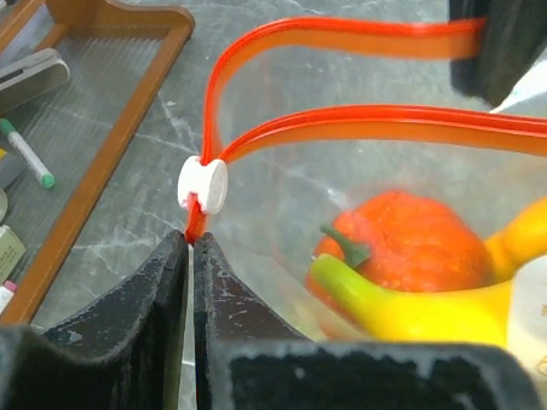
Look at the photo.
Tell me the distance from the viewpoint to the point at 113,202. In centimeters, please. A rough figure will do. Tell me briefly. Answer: 47cm, roughly.
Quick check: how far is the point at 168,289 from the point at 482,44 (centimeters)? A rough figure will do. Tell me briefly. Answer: About 13cm apart.
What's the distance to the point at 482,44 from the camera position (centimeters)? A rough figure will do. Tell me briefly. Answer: Looks like 17cm.
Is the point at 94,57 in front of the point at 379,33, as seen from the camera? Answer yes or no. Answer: no
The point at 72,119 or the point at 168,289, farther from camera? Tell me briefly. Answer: The point at 72,119 is further away.
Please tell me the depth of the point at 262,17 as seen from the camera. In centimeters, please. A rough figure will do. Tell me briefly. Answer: Roughly 61cm.
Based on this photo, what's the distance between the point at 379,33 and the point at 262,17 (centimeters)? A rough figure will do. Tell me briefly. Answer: 46cm
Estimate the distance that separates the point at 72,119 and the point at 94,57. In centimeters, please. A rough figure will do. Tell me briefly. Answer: Just about 10cm.
